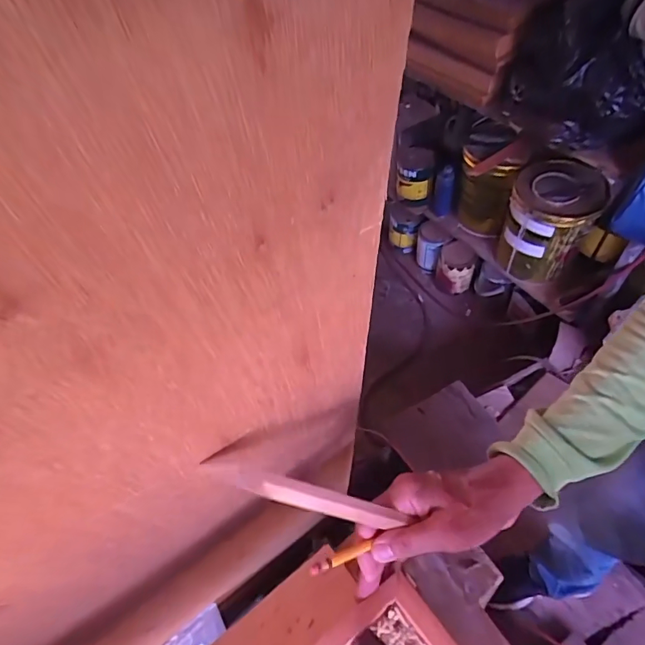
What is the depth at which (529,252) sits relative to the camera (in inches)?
67.13

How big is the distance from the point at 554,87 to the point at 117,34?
4.568ft

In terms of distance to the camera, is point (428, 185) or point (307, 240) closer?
point (307, 240)

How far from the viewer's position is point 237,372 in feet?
0.853

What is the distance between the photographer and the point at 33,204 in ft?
0.386

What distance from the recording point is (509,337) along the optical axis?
196.0cm

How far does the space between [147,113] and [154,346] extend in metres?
0.101

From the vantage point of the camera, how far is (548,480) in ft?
1.220

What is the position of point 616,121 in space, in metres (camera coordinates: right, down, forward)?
(0.775, -0.529, 1.174)

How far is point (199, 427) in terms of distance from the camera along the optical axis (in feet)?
0.921

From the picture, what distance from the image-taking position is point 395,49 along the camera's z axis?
0.157m

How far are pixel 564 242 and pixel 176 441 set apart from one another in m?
1.718

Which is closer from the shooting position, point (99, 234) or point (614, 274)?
point (99, 234)

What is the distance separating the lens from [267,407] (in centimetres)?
33.0

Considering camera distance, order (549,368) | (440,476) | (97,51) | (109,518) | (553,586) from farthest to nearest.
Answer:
(549,368), (553,586), (440,476), (109,518), (97,51)

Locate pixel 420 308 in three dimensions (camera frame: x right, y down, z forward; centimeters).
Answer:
(47.0, -6.8, 213.6)

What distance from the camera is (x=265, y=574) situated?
3.500 feet

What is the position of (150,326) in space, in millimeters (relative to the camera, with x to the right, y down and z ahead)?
(-70, 1, 182)

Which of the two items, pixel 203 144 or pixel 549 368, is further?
pixel 549 368

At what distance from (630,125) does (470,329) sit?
0.991m

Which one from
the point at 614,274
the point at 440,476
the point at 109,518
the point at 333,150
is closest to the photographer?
the point at 333,150

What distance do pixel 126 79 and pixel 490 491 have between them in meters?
0.366

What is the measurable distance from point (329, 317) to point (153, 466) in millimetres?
144
